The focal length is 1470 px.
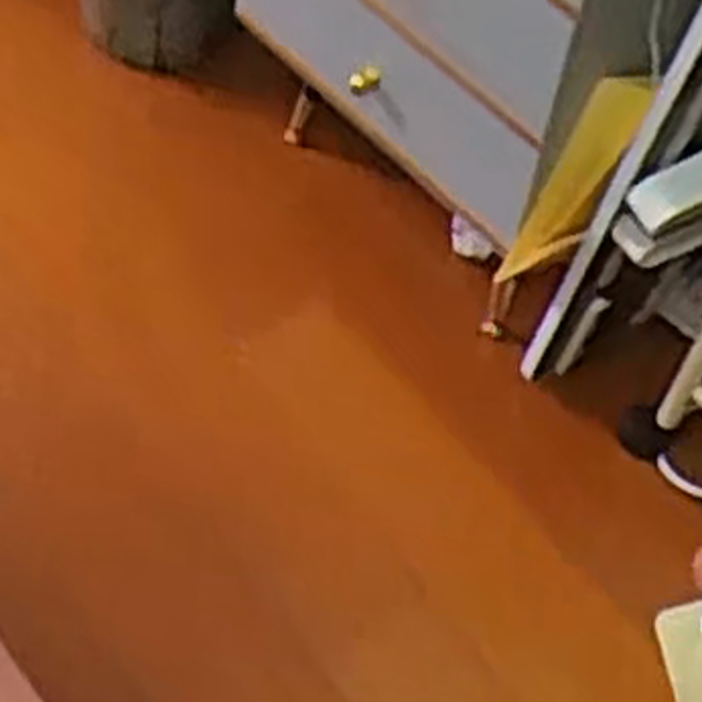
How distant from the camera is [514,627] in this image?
1267 millimetres

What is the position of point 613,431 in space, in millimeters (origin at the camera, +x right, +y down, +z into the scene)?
(248, 75, 1391)

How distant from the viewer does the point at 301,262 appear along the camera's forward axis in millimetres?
1500

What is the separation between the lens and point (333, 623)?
122.8 cm

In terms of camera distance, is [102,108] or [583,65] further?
[102,108]

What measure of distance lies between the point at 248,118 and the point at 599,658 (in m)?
0.69

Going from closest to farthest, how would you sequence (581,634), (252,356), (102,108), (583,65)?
1. (583,65)
2. (581,634)
3. (252,356)
4. (102,108)

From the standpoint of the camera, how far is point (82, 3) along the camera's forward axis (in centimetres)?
161.2

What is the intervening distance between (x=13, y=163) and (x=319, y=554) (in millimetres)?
600

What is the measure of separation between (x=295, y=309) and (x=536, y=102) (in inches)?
15.70

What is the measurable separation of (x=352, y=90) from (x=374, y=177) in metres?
0.26

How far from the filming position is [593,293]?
1335 mm

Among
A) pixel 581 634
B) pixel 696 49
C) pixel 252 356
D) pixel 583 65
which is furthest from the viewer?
pixel 252 356

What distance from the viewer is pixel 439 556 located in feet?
4.29

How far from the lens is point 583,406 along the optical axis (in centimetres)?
140.4

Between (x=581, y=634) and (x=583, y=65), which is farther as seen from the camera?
(x=581, y=634)

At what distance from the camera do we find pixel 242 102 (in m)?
1.60

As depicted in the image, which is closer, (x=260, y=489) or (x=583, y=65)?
(x=583, y=65)

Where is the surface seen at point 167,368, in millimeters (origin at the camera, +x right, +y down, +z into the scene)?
(-182, 17, 1462)

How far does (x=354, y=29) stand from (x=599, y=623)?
56.2 cm

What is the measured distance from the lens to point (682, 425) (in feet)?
4.46

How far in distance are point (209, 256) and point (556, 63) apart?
50.9 cm

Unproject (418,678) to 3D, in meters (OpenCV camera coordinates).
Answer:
(0.056, 0.269, 1.218)
